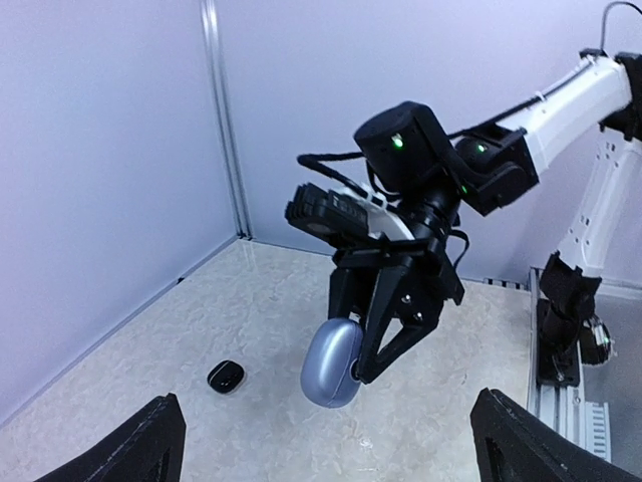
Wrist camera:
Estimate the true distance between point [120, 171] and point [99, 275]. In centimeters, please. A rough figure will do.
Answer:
My estimate is 21 centimeters.
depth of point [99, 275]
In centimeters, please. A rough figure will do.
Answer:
It's about 60 centimeters away.
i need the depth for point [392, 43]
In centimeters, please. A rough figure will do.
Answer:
59 centimeters or so.
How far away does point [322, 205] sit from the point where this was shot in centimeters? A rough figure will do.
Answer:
22 centimeters.
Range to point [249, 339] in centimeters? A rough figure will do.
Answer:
About 57 centimeters from the camera.
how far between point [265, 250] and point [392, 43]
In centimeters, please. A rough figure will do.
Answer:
54 centimeters
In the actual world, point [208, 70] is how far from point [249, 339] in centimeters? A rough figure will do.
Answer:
approx 63 centimeters
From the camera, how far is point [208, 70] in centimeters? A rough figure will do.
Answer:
Point [208, 70] sits about 76 centimeters away.
